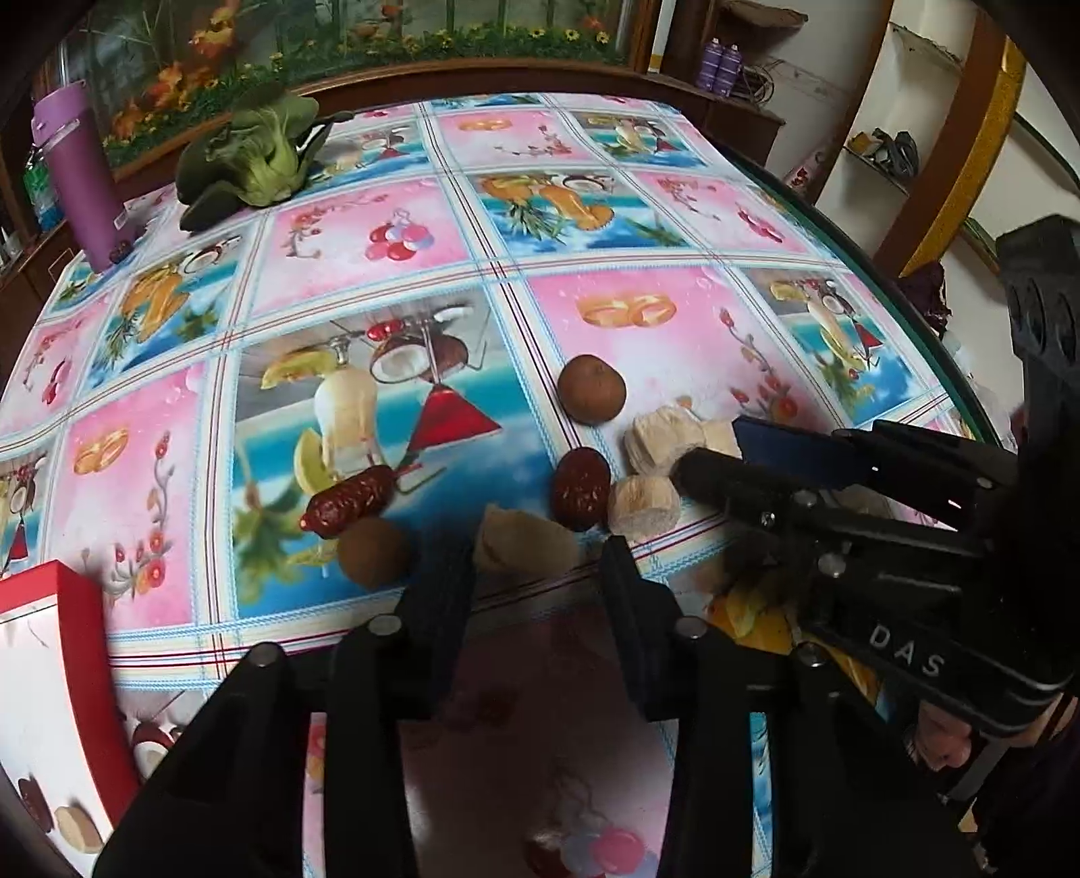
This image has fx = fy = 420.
The real-world width of the rough tan round fruit at [590, 388] is close to 2.5 cm.
